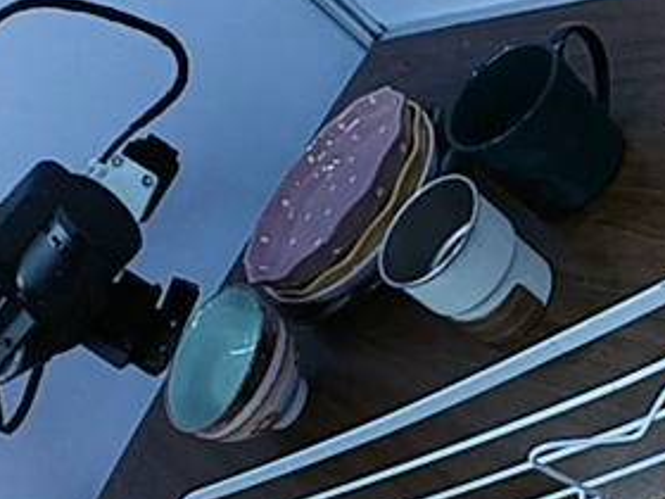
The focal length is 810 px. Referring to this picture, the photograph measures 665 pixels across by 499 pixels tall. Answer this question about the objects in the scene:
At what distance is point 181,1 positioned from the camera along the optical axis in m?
0.878

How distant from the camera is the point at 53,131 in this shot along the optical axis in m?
0.824

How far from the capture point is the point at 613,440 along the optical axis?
0.385 meters

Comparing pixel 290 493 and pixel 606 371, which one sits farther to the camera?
pixel 290 493

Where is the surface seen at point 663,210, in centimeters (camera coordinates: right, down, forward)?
(19.5, -2.2, 44.7)

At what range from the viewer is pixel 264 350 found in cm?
57.9

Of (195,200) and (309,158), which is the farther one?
(195,200)

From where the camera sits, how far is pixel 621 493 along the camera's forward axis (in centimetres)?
36.6

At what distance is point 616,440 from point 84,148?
648 millimetres

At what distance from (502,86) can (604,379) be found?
0.214m

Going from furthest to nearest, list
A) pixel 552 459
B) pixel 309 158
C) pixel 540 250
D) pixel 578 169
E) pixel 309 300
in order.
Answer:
pixel 309 158 → pixel 309 300 → pixel 540 250 → pixel 578 169 → pixel 552 459

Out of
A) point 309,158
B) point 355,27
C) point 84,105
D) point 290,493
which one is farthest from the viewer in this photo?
point 355,27

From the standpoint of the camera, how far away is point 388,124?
2.145 ft

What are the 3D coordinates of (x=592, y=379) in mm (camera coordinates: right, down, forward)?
(140, 72, 421)

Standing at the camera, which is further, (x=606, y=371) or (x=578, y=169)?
(x=578, y=169)

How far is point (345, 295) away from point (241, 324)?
8.4cm

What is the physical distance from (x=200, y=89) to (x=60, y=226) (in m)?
0.531

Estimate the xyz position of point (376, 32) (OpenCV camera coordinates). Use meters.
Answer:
(0.052, -0.270, 0.980)

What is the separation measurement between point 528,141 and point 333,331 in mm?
252

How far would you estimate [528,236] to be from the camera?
53.0cm

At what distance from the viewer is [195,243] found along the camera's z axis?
0.912m

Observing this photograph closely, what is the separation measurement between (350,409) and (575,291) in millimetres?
191

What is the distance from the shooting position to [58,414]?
846 millimetres
